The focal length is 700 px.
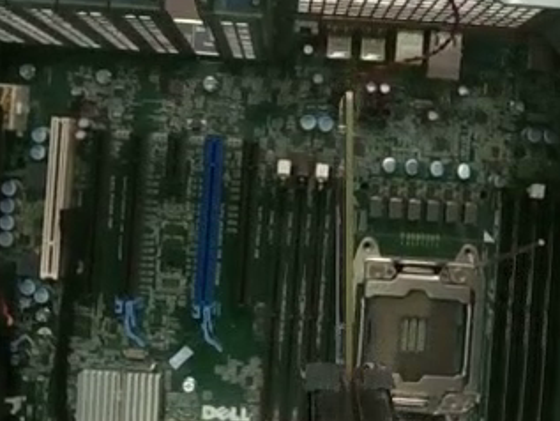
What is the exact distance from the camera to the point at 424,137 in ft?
1.255

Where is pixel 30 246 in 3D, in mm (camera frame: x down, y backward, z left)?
(20, -386, 136)

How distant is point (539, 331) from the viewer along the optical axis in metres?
0.384

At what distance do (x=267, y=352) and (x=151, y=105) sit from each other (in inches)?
5.91

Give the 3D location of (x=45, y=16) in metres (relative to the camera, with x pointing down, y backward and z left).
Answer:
(-0.084, -0.302, 0.102)

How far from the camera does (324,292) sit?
38.5 cm

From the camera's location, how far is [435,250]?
1.262 feet

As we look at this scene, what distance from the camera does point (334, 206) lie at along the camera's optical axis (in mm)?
382

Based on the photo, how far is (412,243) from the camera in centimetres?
38.5

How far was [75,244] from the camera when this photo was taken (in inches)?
14.81

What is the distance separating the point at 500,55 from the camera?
0.378 metres

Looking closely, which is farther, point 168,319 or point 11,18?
point 168,319

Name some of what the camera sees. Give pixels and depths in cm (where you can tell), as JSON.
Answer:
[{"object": "ram", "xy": [348, 220]}, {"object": "CPU socket", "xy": [416, 336], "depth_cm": 38.5}]

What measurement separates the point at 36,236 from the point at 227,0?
18.8 centimetres

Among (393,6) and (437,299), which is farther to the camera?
(437,299)

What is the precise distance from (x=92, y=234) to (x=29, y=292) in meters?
0.046

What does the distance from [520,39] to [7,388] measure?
1.097ft
